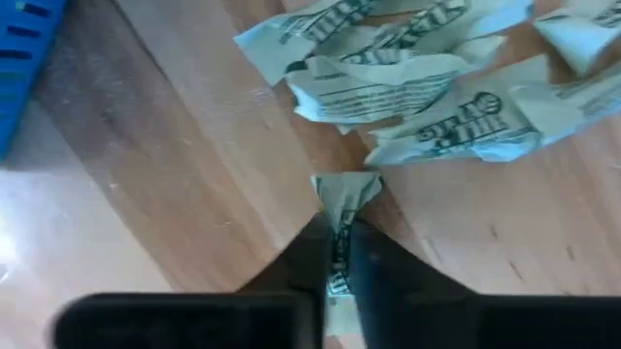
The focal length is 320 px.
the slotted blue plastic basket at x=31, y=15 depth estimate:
8 cm.
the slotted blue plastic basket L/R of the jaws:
Left.
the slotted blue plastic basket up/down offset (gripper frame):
7 cm up.
